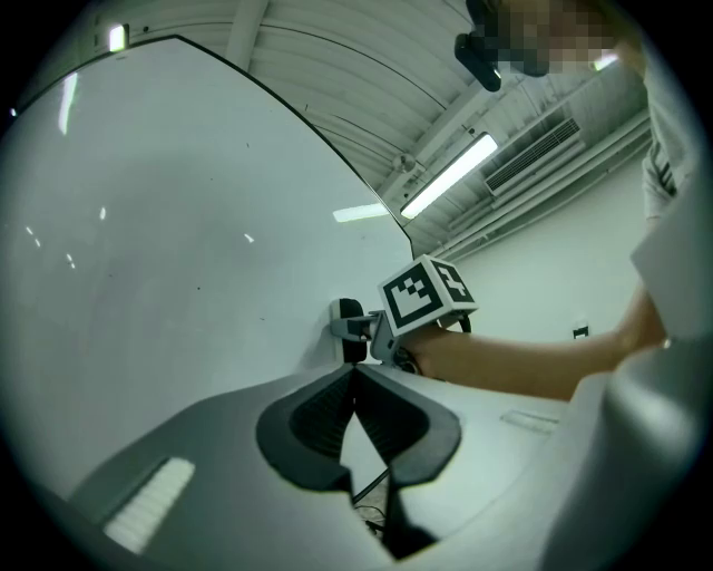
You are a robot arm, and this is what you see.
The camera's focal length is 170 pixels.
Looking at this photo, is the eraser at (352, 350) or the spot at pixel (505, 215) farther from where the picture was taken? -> Looks like the spot at pixel (505, 215).
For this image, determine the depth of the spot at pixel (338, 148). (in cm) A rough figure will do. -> Depth: 125cm.
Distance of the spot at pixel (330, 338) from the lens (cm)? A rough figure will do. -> About 26cm.
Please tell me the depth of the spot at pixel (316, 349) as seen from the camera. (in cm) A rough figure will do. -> Approximately 23cm.
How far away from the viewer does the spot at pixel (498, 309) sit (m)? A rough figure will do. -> Around 1.63m.
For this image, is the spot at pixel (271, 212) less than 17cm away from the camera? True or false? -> False
